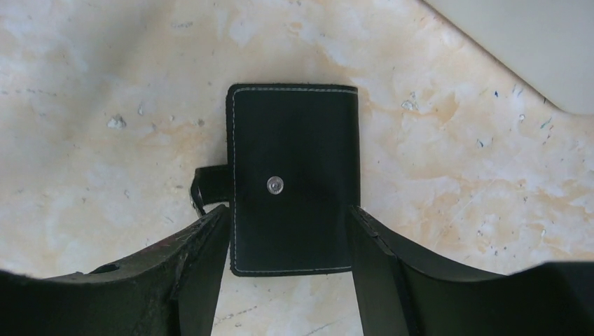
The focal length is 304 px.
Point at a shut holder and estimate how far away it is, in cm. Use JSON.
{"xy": [294, 140], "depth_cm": 16.2}
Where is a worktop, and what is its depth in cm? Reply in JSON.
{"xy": [105, 69], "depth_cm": 16.1}
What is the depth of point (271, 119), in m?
0.159
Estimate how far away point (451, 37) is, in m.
0.190
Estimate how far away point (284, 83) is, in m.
0.160
